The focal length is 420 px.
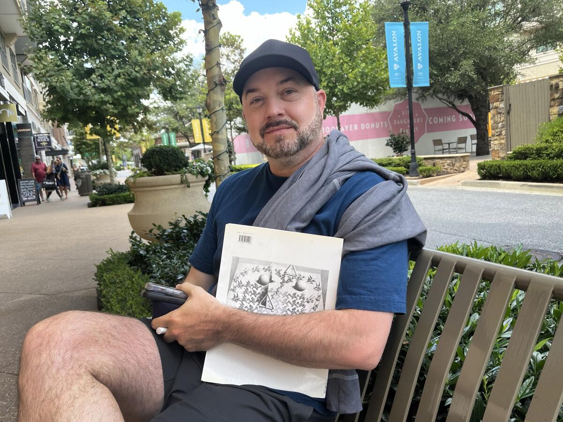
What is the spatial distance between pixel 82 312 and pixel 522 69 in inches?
1174

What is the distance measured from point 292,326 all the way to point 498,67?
23.8 m

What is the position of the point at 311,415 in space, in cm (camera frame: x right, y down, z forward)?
(10, 69, 142)

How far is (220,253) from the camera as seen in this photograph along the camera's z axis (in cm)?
181

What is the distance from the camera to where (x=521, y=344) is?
1.16 metres

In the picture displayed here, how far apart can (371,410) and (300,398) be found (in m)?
0.31

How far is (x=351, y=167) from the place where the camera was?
1541mm

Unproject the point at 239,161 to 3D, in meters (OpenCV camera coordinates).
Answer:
(-3.25, -3.82, 32.09)

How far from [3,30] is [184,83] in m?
10.0

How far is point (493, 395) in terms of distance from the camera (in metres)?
1.17

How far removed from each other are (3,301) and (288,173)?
4227 millimetres

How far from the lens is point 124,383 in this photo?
1.42 metres

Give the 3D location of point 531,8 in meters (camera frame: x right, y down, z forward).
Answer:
(12.40, -10.07, 20.81)

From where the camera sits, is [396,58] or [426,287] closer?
[426,287]

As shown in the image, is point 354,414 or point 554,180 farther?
point 554,180

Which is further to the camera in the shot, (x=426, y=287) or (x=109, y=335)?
(x=426, y=287)

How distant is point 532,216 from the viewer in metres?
7.04

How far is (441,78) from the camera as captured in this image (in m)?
22.1

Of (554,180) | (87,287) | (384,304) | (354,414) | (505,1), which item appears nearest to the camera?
(384,304)

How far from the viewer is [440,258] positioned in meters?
1.54

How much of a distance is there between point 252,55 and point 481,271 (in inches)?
47.7

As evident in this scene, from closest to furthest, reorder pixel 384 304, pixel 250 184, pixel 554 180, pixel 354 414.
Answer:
1. pixel 384 304
2. pixel 354 414
3. pixel 250 184
4. pixel 554 180

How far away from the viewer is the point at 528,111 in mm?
13719
